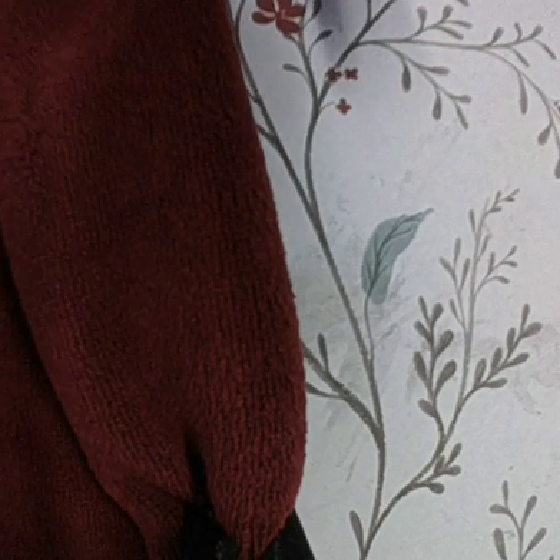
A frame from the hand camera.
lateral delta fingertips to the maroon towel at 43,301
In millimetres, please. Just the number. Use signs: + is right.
-40
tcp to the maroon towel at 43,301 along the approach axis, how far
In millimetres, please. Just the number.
16
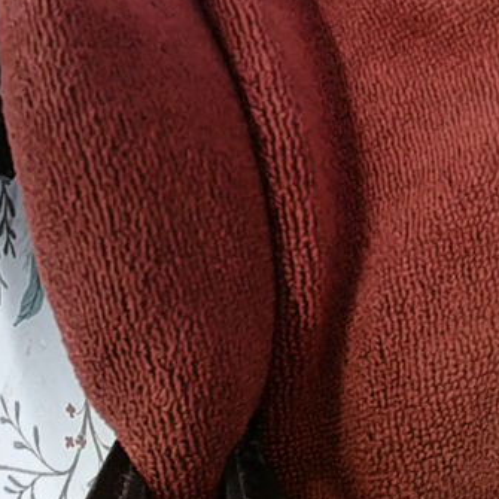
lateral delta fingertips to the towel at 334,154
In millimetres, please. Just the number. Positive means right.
+29
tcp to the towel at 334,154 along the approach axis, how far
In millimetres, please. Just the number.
26
